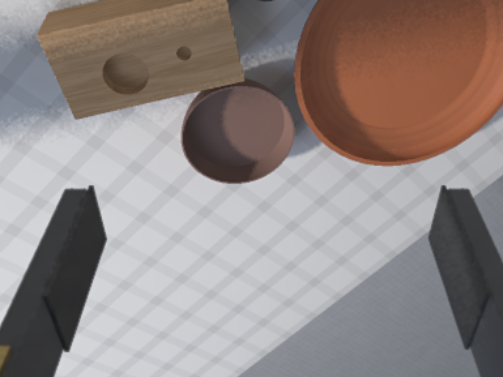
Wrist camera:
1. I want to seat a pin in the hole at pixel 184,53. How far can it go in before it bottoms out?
~0.5 centimetres
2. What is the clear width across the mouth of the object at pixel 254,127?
~8.0 centimetres
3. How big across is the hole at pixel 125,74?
~2.7 centimetres
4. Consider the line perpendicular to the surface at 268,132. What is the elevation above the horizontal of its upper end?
~90 degrees
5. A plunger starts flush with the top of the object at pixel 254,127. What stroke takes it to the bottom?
~1.8 centimetres
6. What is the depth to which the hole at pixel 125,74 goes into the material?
~1.0 centimetres
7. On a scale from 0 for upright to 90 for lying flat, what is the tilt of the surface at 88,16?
~0 degrees
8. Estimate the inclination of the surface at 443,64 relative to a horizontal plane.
~0 degrees
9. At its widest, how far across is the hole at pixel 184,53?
~0.9 centimetres
